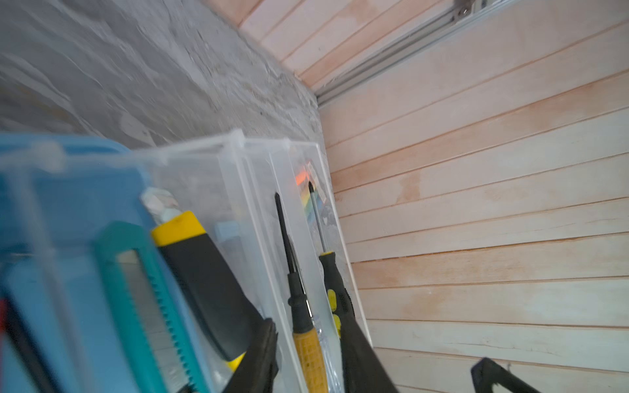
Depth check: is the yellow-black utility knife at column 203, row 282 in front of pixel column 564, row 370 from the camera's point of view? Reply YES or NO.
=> YES.
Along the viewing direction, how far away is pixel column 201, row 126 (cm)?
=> 27.6 centimetres.
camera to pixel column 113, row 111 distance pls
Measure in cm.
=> 20.3 centimetres.
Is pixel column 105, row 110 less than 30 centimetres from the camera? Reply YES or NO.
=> YES.
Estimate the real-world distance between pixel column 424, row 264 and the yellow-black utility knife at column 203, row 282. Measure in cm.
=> 50.7 centimetres.
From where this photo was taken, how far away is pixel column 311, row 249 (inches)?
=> 7.9 inches.
